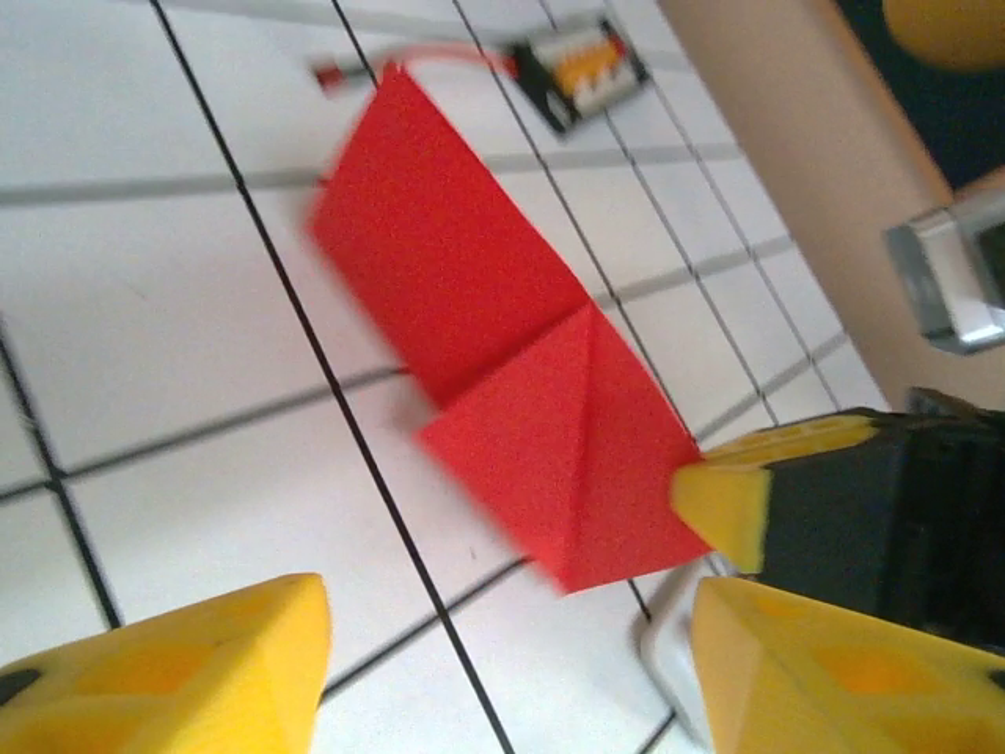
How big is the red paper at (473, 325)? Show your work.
True span ≈ 19.8 cm
Endpoints: (342, 154), (659, 569)
Apparent span = √((659 - 342)² + (569 - 154)²) = 522 px
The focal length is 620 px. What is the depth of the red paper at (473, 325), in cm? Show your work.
Distance = focal length · true span / apparent span = 620 · 19.8 / 522 = 23.5 cm
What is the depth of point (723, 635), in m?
0.08
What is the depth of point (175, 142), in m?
0.26
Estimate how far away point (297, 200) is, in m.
0.28
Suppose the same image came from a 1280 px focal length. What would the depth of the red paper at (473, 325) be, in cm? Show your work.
Distance = focal length · true span / apparent span = 1280 · 19.8 / 522 = 48.6 cm
